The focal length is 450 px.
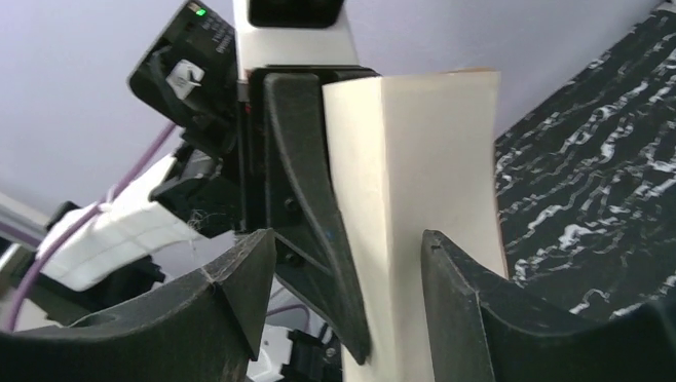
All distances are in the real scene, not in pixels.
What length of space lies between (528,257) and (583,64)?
1.222 feet

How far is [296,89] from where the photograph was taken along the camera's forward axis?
0.19m

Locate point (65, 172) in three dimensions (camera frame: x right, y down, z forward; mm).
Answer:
(-439, -31, 746)

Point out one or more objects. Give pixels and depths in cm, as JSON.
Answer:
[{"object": "letter", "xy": [415, 233], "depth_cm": 14.2}]

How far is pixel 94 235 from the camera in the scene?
1.278 ft

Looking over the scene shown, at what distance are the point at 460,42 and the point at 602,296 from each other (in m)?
0.44

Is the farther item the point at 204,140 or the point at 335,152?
the point at 204,140

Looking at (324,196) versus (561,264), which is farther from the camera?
(561,264)

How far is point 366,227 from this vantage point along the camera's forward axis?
159 mm

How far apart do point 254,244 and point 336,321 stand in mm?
75

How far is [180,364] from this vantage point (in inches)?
2.87

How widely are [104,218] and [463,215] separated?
0.34 metres

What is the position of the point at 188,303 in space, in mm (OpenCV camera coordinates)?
(-27, 21, 84)

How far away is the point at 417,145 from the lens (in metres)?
0.14

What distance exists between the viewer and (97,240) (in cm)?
39.3

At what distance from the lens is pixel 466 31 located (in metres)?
0.71

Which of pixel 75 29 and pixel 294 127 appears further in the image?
pixel 75 29

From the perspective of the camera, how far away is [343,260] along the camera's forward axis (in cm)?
17.8
